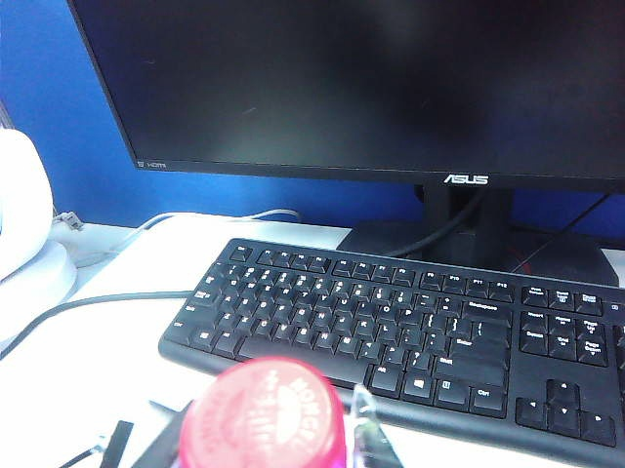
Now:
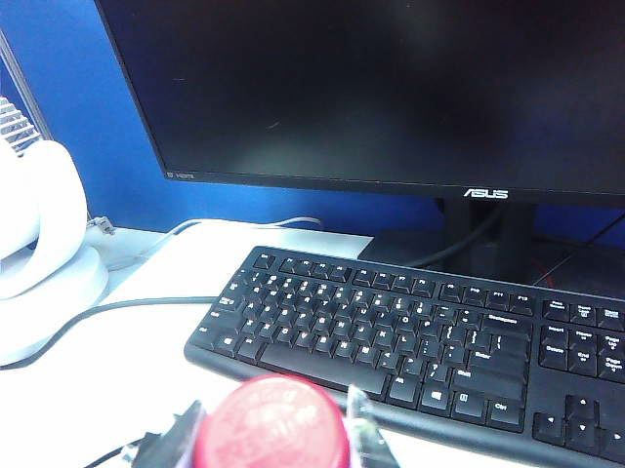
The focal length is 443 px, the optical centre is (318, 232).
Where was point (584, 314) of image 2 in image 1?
[562, 299]
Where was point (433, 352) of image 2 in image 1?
[414, 340]
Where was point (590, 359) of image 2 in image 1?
[569, 343]
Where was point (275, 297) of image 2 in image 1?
[254, 290]
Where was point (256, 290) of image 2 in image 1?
[233, 282]
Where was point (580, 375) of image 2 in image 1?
[560, 360]
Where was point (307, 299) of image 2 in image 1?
[286, 291]
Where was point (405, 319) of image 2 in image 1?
[386, 308]
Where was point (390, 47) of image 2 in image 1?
[370, 28]
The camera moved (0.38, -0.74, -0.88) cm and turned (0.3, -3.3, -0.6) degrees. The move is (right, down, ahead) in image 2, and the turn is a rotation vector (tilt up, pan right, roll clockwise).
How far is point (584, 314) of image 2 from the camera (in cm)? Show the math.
Same point in image 1: (562, 299)
Lens distortion: small
With the camera's turn undone = (562, 299) rotated by (-0.3, 3.3, 0.6) degrees = (596, 307)
Parallax in x = 596 - 584 = 12 px
Pixels from centre = 596 - 318 = 278 px
Depth = (focal length × move right - pixels from centre × move ahead) / parallax = (443 × 0.38 - 278 × (-0.88)) / 12 = (168.34 - (-244.64)) / 12 = 412.98 / 12 = 34.4 cm
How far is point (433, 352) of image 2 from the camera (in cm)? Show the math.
Same point in image 1: (414, 340)
Lens distortion: small
With the camera's turn undone = (414, 340) rotated by (-0.3, 3.3, 0.6) degrees = (440, 345)
Parallax in x = 440 - 433 = 7 px, too small to triangulate
Estimated depth ≈ 35.4 cm
